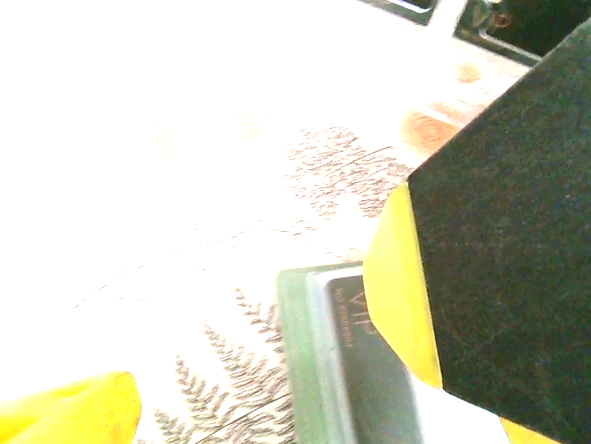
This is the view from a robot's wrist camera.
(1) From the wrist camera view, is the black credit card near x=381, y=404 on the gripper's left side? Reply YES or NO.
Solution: NO.
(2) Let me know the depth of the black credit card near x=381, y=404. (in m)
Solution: About 0.156 metres.
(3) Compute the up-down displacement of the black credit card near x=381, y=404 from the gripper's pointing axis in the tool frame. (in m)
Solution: 0.054 metres down.
